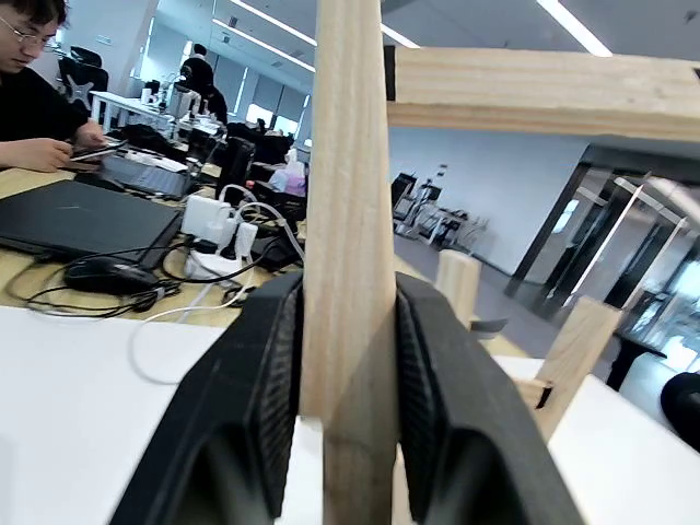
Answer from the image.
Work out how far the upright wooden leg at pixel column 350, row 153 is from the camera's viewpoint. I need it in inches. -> 3 in
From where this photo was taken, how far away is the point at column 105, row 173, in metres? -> 0.95 m
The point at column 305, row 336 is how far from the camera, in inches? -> 3 in
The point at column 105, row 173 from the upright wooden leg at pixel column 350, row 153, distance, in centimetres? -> 113 cm
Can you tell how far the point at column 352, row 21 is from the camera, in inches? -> 4 in
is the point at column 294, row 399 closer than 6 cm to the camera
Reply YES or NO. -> NO
